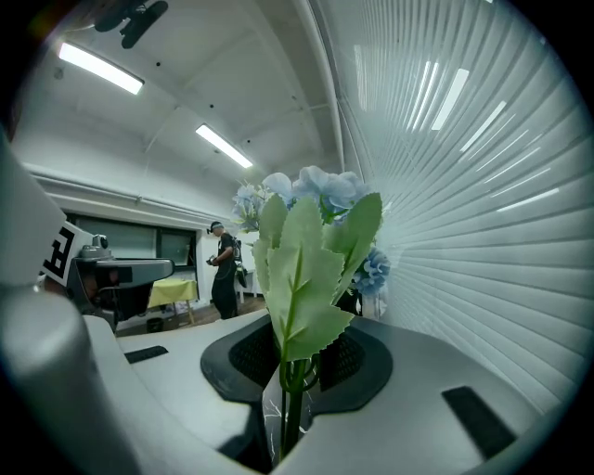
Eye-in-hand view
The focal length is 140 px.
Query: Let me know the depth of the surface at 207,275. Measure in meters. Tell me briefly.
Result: From where the picture was taken, the surface at 207,275 is about 2.85 m away.
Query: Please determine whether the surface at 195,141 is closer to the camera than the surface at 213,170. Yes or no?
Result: yes
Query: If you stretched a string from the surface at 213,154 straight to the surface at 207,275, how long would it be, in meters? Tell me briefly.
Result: Between the surface at 213,154 and the surface at 207,275, the distance is 2.71 m.
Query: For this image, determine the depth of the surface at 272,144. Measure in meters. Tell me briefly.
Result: The surface at 272,144 appears at a camera distance of 2.70 m.
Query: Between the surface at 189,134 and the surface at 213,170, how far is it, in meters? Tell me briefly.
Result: The estimated distance from the surface at 189,134 to the surface at 213,170 is 1.16 m.
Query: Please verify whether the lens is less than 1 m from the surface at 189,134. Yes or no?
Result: no
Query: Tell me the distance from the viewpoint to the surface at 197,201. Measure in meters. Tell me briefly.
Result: The surface at 197,201 is at a depth of 2.73 m.
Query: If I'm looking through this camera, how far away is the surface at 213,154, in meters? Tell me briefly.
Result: Looking through the camera, the surface at 213,154 is about 2.52 m away.
